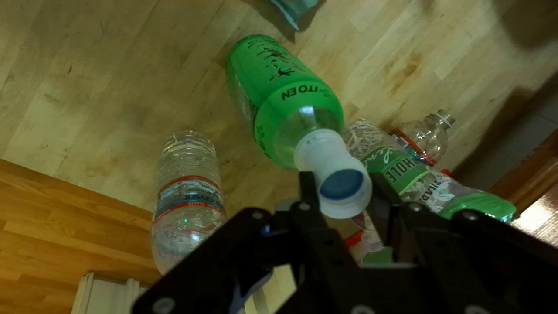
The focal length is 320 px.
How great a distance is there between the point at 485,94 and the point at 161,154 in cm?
44.5

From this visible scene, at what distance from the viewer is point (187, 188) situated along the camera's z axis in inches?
10.48

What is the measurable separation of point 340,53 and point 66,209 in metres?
1.43

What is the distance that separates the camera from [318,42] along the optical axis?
0.35 meters

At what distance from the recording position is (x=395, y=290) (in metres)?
0.09

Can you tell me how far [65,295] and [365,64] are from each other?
1.87m

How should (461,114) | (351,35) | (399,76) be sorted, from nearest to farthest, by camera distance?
1. (351,35)
2. (399,76)
3. (461,114)

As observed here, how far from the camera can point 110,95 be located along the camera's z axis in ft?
1.05

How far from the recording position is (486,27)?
1.314 ft

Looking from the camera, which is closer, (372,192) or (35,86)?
(372,192)

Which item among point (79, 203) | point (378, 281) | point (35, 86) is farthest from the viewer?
point (79, 203)

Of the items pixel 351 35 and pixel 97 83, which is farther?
pixel 351 35

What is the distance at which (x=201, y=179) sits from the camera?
281mm

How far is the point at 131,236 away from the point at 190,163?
4.669ft

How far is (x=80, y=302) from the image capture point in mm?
1455

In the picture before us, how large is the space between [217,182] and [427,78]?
0.30 meters

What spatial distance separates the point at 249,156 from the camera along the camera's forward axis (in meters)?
0.40

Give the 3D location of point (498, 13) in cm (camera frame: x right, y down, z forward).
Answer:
(26.7, -17.8, 39.4)

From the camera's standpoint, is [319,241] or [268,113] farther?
[268,113]

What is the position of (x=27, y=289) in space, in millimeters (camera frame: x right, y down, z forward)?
(-1204, 626, 1520)

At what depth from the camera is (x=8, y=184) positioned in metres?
1.23

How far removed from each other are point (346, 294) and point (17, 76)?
34.8 cm

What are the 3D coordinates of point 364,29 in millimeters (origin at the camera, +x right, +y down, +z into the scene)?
(93, -143, 357)
